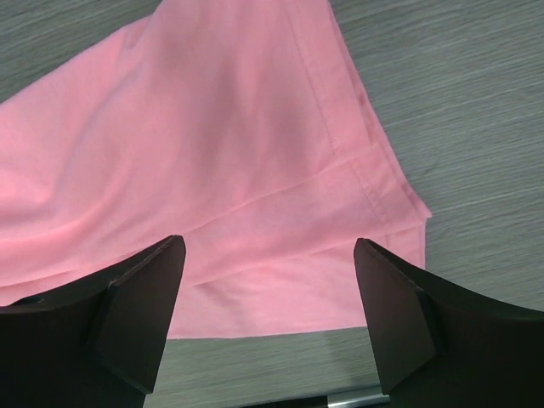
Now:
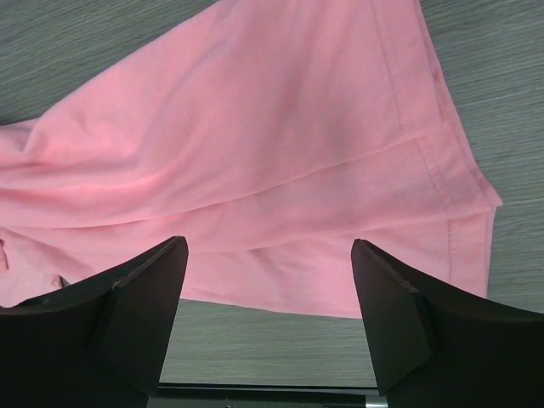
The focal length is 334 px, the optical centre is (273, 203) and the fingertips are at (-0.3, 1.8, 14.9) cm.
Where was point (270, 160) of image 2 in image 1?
[205, 194]
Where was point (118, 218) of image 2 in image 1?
[40, 271]
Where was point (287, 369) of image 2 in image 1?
[249, 387]
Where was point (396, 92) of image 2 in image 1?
[325, 118]
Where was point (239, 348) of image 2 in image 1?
[198, 377]
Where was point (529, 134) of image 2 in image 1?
[449, 148]
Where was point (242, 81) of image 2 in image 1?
[162, 114]
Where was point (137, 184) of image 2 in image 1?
[57, 232]
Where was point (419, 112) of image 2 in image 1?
[349, 136]
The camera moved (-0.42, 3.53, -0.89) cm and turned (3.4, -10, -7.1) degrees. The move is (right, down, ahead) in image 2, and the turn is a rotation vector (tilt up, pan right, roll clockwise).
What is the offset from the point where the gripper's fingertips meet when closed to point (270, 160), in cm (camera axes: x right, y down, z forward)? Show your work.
Match in image 1: (205, 194)
Lens distortion: small
Corrected for the turn = (205, 194) rotated by (-3.4, 10, 7.1) degrees = (264, 209)
Disparity in y = 209 - 160 = 49 px
Pixels from centre = 209 - 203 = 6 px
Depth = (focal length · move down - pixels from centre · move ahead) / disparity = (334 · 3.53 - 6 · (-0.89)) / 49 = (1179.02 - (-5.34)) / 49 = 1184.36 / 49 = 24.2 cm
Right of the camera = (x - centre x) · depth / focal length = (270 - 273) · 24.2 / 334 = -0.2 cm
Down from the camera = (y - centre y) · depth / focal length = (160 - 203) · 24.2 / 334 = -3.1 cm
From the fingertips = (right, down, depth) - fingertips = (-0.2, -3.1, 24.2) - (-0.3, 1.8, 14.9) = (0.1, -4.9, 9.3) cm
Between the fingers? no
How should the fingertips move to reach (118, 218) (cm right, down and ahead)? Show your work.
Match in image 1: (40, 271)
Lens distortion: small
Corrected for the turn = (40, 271) rotated by (-3.4, 10, 7.1) degrees = (109, 261)
Disparity in y = 261 - 218 = 43 px
Pixels from centre = 261 - 203 = 58 px
Depth = (focal length · move down - pixels from centre · move ahead) / disparity = (334 · 3.53 - 58 · (-0.89)) / 43 = (1179.02 - (-51.62)) / 43 = 1230.64 / 43 = 28.6 cm
Right of the camera ≈ -13.4 cm
Down from the camera ≈ 1.2 cm
From the fingertips = (right, down, depth) - fingertips = (-13.4, 1.2, 28.6) - (-0.3, 1.8, 14.9) = (-13.1, -0.6, 13.7) cm
Between the fingers? no
